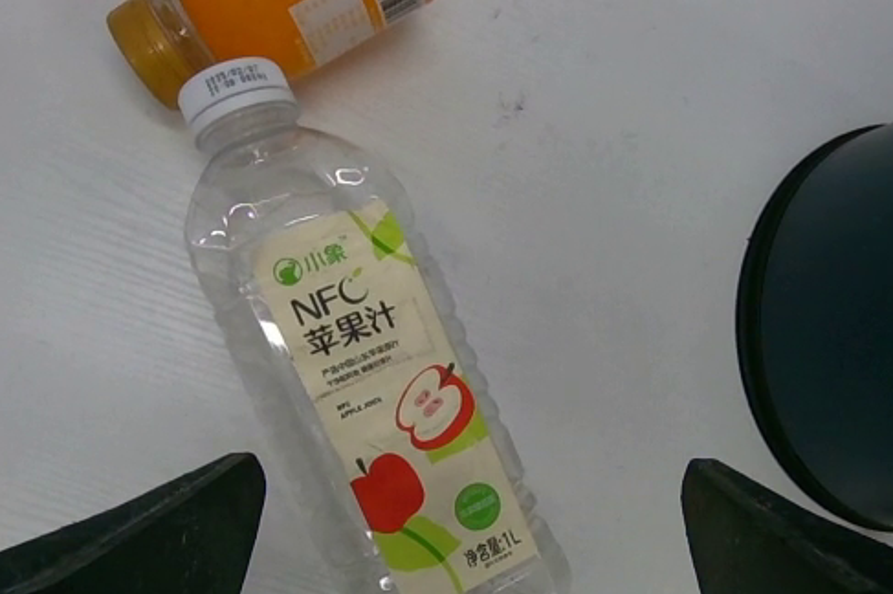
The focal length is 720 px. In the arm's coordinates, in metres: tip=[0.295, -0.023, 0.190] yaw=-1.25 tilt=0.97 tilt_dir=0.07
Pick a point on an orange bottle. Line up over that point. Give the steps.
Orange bottle: pixel (296, 2)
Spot straight below the gripper: (388, 451)
Offset right in the image ≈ -0.031 m
Offset up in the image ≈ 0.158 m
Image right, in the arm's axes = (cos(yaw), sin(yaw)) = (cos(-1.25), sin(-1.25)) = (0.315, -0.949)
Image up, in the arm's axes = (-sin(yaw), cos(yaw)) = (0.949, 0.315)
Move = offset right × image right + offset up × image up = -0.031 × (0.315, -0.949) + 0.158 × (0.949, 0.315) = (0.140, 0.079) m
Goal = tip + move = (0.295, -0.023) + (0.140, 0.079) = (0.435, 0.056) m
Length of the move = √(0.140² + 0.079²) = 0.161 m
Lined up before the move (within 0.02 m)? 0.161 ≥ 0.02, so no
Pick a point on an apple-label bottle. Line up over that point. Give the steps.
Apple-label bottle: pixel (319, 277)
Spot straight below the gripper: (388, 451)
Offset right in the image ≈ -0.022 m
Offset up in the image ≈ 0.057 m
Image right, in the arm's axes = (cos(yaw), sin(yaw)) = (cos(-1.25), sin(-1.25)) = (0.315, -0.949)
Image up, in the arm's axes = (-sin(yaw), cos(yaw)) = (0.949, 0.315)
Move = offset right × image right + offset up × image up = -0.022 × (0.315, -0.949) + 0.057 × (0.949, 0.315) = (0.047, 0.039) m
Goal = tip + move = (0.295, -0.023) + (0.047, 0.039) = (0.342, 0.016) m
Length of the move = √(0.047² + 0.039²) = 0.061 m
Lined up before the move (within 0.02 m)? 0.061 ≥ 0.02, so no
